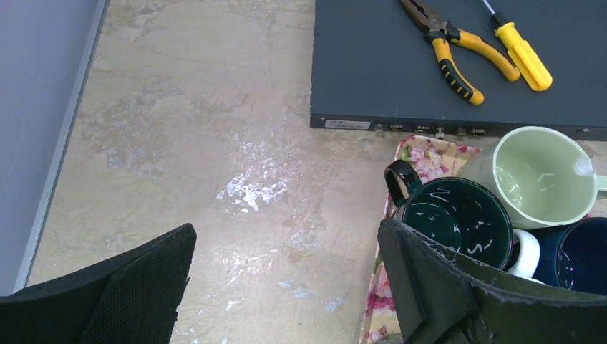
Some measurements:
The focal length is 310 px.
> If a tag for the gripper must sit beside it facing away from the screwdriver at 534,72, should it go on the gripper's right or left side?
left
> If the photo is trimmed a little at a time from the bottom, which of the pale green cup at 534,168 or the screwdriver at 534,72 gets cut off first?
the pale green cup
> Camera's-eye view: which sideways move, left or right, would carry the gripper clear of the pale green cup at 534,168?
left
> If the image is revealed gradually from the bottom up, which of the screwdriver at 534,72 or the pale green cup at 534,168 appears last?
the screwdriver
